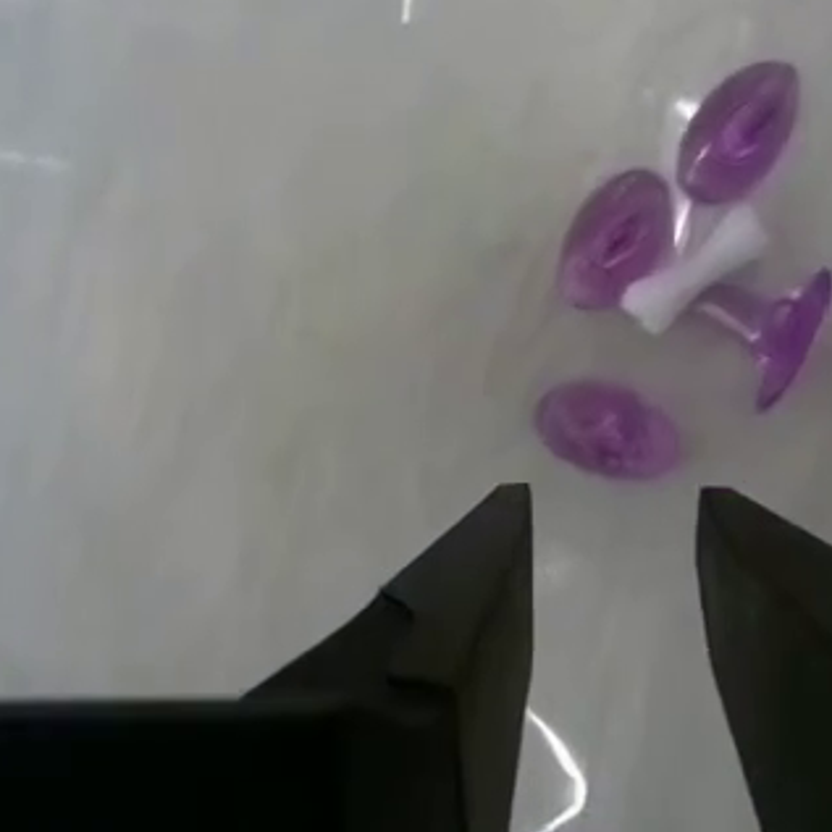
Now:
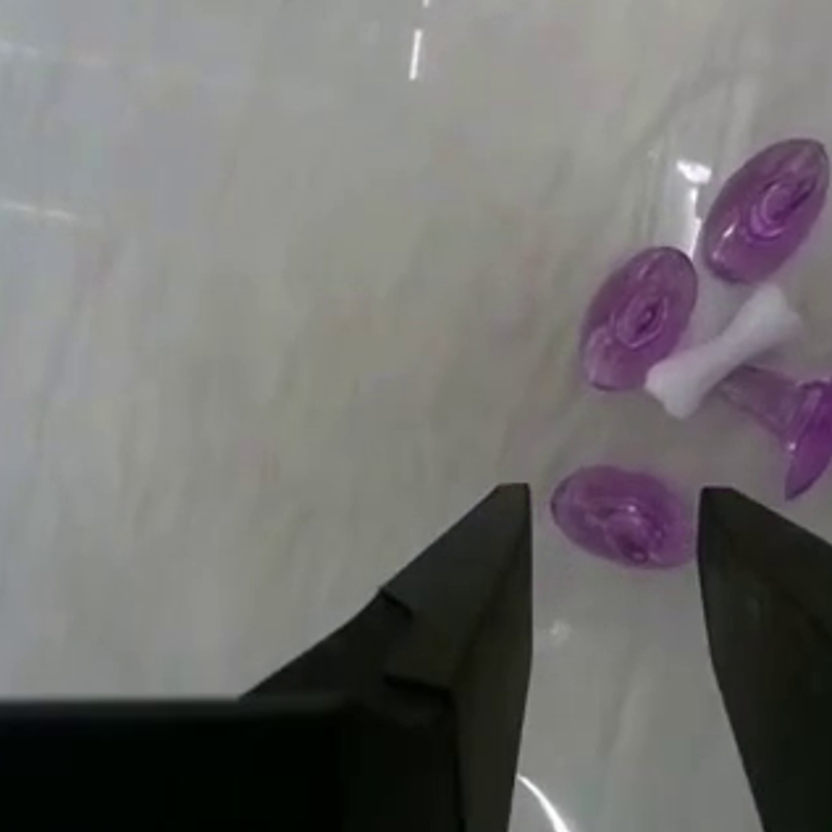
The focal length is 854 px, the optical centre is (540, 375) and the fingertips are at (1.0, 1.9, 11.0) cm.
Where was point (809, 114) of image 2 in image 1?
[785, 37]
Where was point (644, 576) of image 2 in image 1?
[625, 487]
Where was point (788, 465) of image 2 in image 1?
[759, 379]
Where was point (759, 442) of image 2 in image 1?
[732, 356]
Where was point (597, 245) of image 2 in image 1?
[576, 167]
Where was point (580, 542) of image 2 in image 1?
[562, 455]
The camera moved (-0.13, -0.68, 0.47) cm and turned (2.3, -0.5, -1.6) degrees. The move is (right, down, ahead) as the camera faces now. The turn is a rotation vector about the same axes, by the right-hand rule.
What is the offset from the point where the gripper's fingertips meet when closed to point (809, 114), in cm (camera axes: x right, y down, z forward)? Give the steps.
Match in image 1: (785, 37)
Lens distortion: small
Corrected for the turn = (785, 37) rotated by (-2.3, 0.5, 1.6) degrees = (798, 82)
Shift in y = 82 - 114 = -32 px
Pixels from centre = 82 - 375 = -293 px
Depth = (focal length * move down - pixels from centre * move ahead) / shift = (854 * (-0.68) - (-293) * 0.47) / (-32) = (-580.72 - (-137.71)) / (-32) = -443.01 / (-32) = 13.8 cm
Right of the camera = (x - centre x) * depth / focal length = (809 - 540) * 13.8 / 854 = 4.3 cm
Down from the camera = (y - centre y) * depth / focal length = (114 - 375) * 13.8 / 854 = -4.2 cm
From the fingertips = (right, down, depth) - fingertips = (4.3, -4.2, 13.8) - (1.0, 1.9, 11.0) = (3.3, -6.1, 2.8) cm
If I closed now, would that point be between the fingertips? no
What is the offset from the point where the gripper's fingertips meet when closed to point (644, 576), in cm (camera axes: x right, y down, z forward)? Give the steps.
Match in image 1: (625, 487)
Lens distortion: small
Corrected for the turn = (625, 487) rotated by (-2.3, 0.5, 1.6) degrees = (629, 525)
Shift in y = 525 - 576 = -51 px
Pixels from centre = 525 - 375 = 150 px
Depth = (focal length * move down - pixels from centre * move ahead) / shift = (854 * (-0.68) - 150 * 0.47) / (-51) = (-580.72 - 70.5) / (-51) = -651.22 / (-51) = 12.8 cm
Right of the camera = (x - centre x) * depth / focal length = (644 - 540) * 12.8 / 854 = 1.6 cm
Down from the camera = (y - centre y) * depth / focal length = (576 - 375) * 12.8 / 854 = 3.0 cm
From the fingertips = (right, down, depth) - fingertips = (1.6, 3.0, 12.8) - (1.0, 1.9, 11.0) = (0.6, 1.1, 1.8) cm
If I closed now, would that point be between the fingertips? maybe
